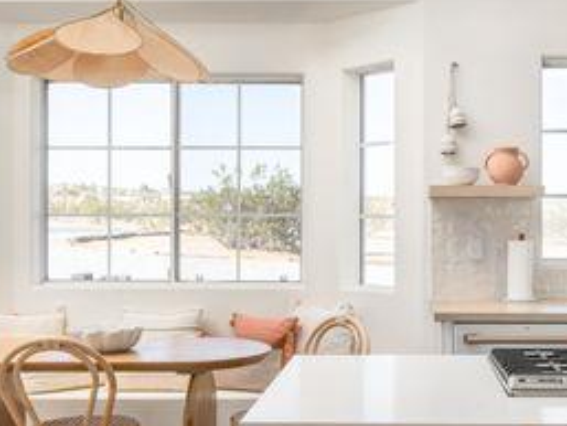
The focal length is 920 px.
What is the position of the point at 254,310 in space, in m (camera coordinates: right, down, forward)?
(-0.17, 0.56, 5.26)

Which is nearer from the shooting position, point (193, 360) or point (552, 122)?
point (193, 360)

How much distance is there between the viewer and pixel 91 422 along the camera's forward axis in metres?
3.75

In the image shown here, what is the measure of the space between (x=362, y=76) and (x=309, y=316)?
141 centimetres

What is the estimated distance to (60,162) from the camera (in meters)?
5.46

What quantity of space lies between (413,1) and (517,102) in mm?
750

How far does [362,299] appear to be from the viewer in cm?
511

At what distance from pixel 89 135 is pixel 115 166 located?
24 centimetres

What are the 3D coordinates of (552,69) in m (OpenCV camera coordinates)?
(1.44, -0.77, 5.01)

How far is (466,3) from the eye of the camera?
4813 millimetres

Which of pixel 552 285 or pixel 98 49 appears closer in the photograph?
pixel 98 49

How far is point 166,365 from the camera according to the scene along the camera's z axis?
12.6 ft

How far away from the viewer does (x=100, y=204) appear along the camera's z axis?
5.46m

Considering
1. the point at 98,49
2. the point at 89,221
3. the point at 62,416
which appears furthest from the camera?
the point at 89,221

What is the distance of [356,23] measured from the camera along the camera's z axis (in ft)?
16.8

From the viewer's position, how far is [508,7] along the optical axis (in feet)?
15.8

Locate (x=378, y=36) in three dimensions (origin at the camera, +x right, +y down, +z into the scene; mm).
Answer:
(511, -953, 5034)

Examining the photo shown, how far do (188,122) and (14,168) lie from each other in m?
1.06

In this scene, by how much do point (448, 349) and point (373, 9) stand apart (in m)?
1.91

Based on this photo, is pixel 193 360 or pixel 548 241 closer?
pixel 193 360

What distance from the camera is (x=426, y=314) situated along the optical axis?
4789 mm

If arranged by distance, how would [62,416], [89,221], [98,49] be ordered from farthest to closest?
[89,221] → [62,416] → [98,49]

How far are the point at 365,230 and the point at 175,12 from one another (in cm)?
161
